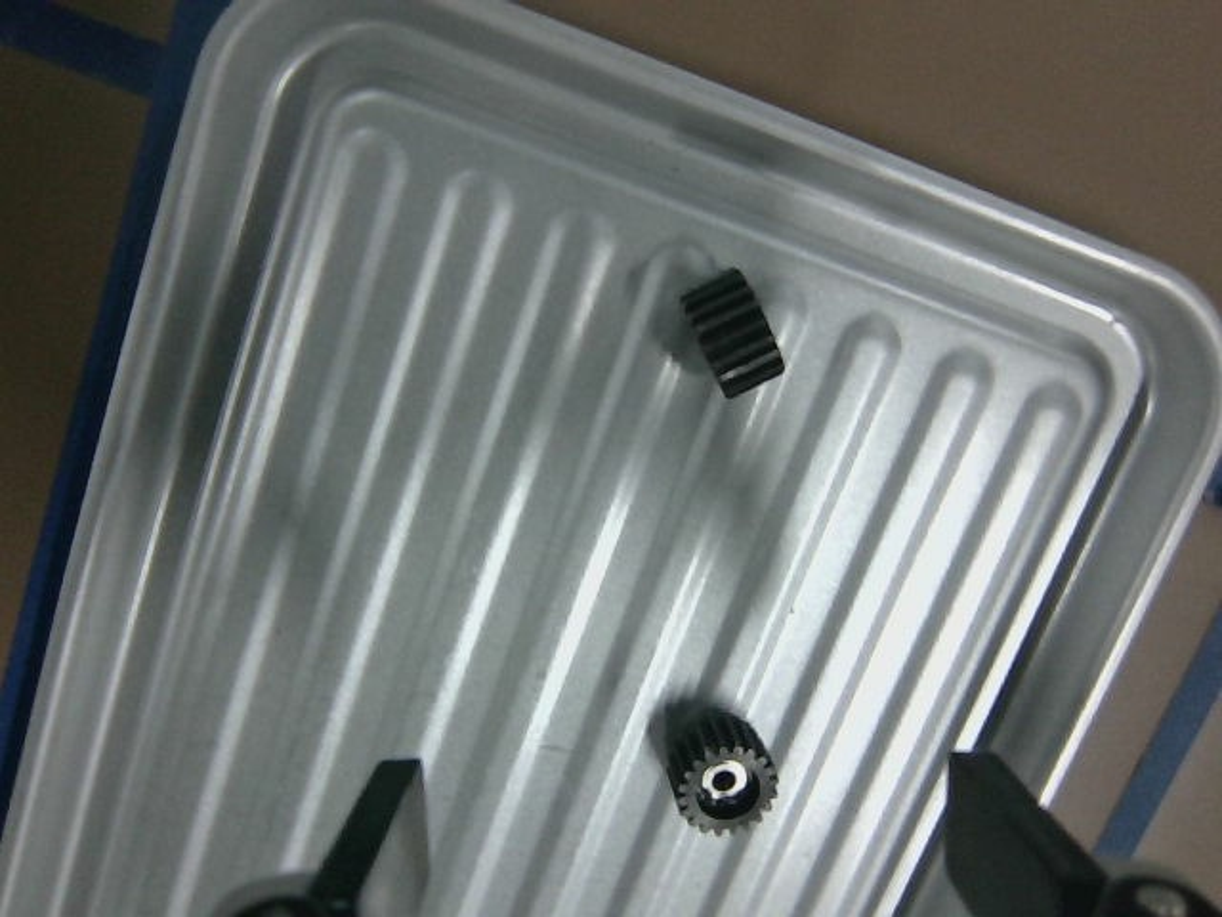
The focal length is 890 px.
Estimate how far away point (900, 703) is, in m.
0.190
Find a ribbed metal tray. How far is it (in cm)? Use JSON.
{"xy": [434, 501], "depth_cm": 17.6}
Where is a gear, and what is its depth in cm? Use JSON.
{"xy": [722, 772], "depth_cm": 18.4}
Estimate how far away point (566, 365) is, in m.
0.172
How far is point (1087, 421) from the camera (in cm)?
17.9
